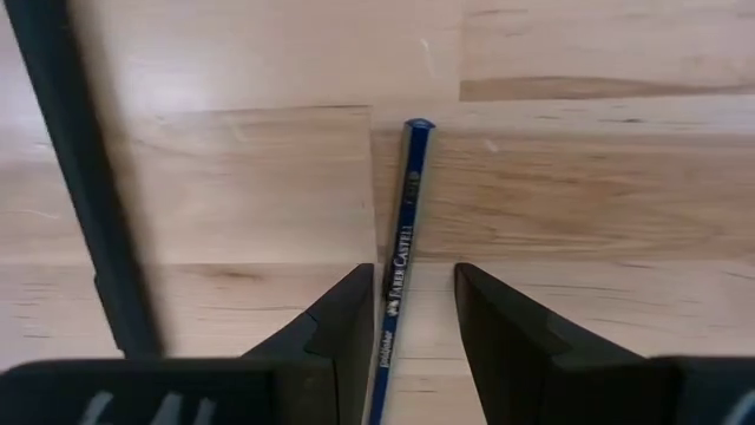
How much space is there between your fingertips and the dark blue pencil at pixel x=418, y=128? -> 4.3 centimetres
